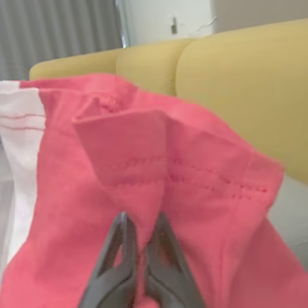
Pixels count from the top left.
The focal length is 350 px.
From the camera's viewpoint, the closer of pixel (301, 144) and pixel (107, 31) is pixel (301, 144).
From the camera's viewpoint, the closer of pixel (142, 7) and pixel (290, 26) is pixel (290, 26).
From the camera's viewpoint, the closer of pixel (122, 56) and pixel (296, 58) is pixel (296, 58).
From the lens, pixel (42, 60) is about 3.41 m away.
As the crow flies, pixel (42, 60) to pixel (107, 31) is 0.71 m.
